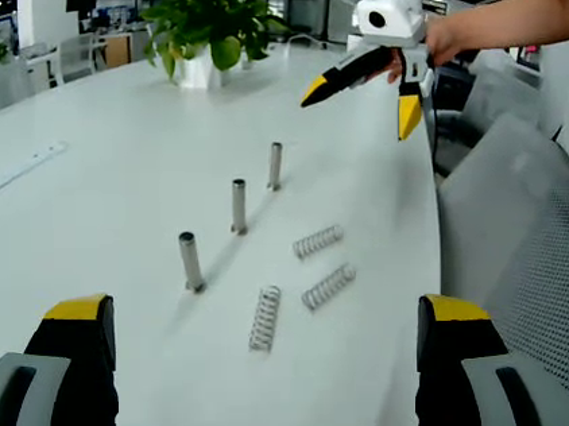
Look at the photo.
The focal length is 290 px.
- How far away does the surface at (190, 135) sit from the point where this was shot?
- About 44.5 centimetres.
- Looking at this photo, what's the depth of the surface at (178, 192)?
- Estimated at 32.2 centimetres.
- If I'm looking through this camera, how far away is the surface at (366, 376)?
- The camera is 17.7 centimetres from the surface at (366, 376).
- Determine whether the surface at (223, 244) is located at a distance greater than 60 centimetres from the camera.
- no
